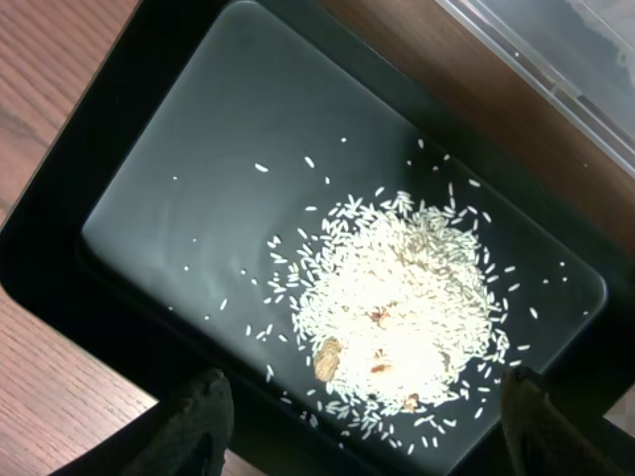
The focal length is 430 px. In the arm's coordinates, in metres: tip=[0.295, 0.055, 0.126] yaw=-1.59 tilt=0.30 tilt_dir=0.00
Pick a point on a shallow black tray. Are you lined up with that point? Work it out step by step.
Shallow black tray: at (60, 282)
Going straight down, the gripper lands at: (361, 264)
Error right in the image ≈ -0.155 m
Error up in the image ≈ -0.009 m
Image right, in the arm's axes = (cos(yaw), sin(yaw)) = (cos(-1.59), sin(-1.59)) = (-0.019, -1.000)
Image up, in the arm's axes = (-sin(yaw), cos(yaw)) = (1.000, -0.019)
Move = error right · image right + error up · image up = -0.155 · (-0.019, -1.000) + (-0.009) · (1.000, -0.019) = (-0.006, 0.155) m
New position = tip + move = (0.295, 0.055) + (-0.006, 0.155) = (0.289, 0.210) m
Length of the move = √((-0.006)² + 0.155²) = 0.155 m
Lined up (within 0.02 m)? 0.155 ≥ 0.02, so no
